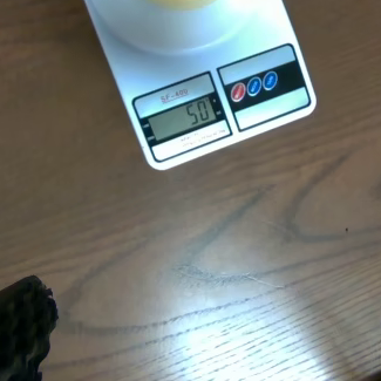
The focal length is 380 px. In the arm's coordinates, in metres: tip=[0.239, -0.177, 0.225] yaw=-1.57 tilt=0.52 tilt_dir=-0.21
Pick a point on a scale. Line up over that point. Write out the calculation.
Scale: pixel (186, 117)
Where the gripper would land: (189, 223)
Offset right in the image ≈ -0.004 m
Offset up in the image ≈ 0.087 m
Image right, in the arm's axes = (cos(yaw), sin(yaw)) = (cos(-1.57), sin(-1.57)) = (0.001, -1.000)
Image up, in the arm's axes = (-sin(yaw), cos(yaw)) = (1.000, 0.001)
Move = offset right * image right + offset up * image up = -0.004 * (0.001, -1.000) + 0.087 * (1.000, 0.001) = (0.087, 0.004) m
Goal = tip + move = (0.239, -0.177) + (0.087, 0.004) = (0.326, -0.173) m
Distance to move = sqrt(0.087^2 + 0.004^2) = 0.087 m
Lined up before the move (within 0.02 m)? 0.087 >= 0.02, so no
